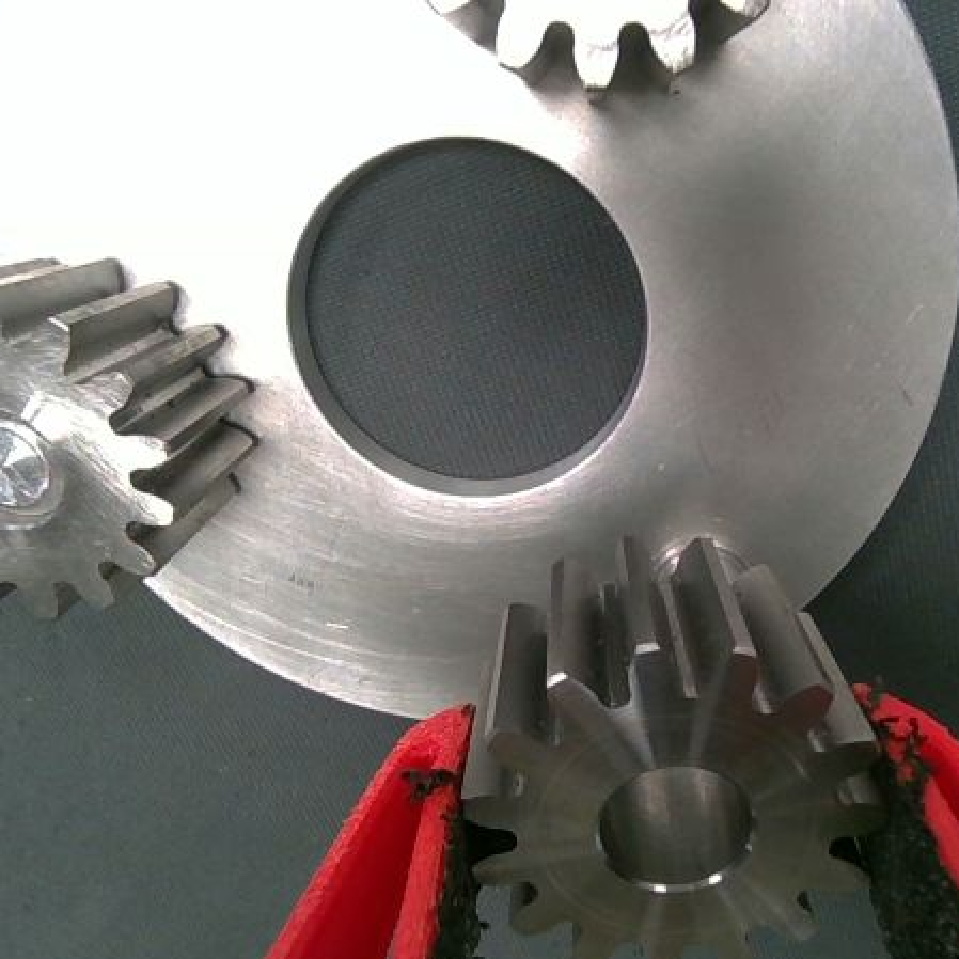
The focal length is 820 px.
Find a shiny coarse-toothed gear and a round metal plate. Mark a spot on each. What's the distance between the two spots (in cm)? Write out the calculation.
Shiny coarse-toothed gear: pixel (65, 443), depth ~ 9.7 cm
Round metal plate: pixel (169, 137), depth ~ 10.8 cm
Gap in the image plane ~ 4.2 cm
Depth gap = 10.8 - 9.7 = 1.1 cm
Straight-line distance = sqrt(gap in the image plane**2 + depth gap**2) = sqrt(4.2**2 + 1.1**2) = 4.3 cm
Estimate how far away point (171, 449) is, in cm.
9.9
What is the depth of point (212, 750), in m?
0.154
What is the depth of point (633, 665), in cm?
7.6
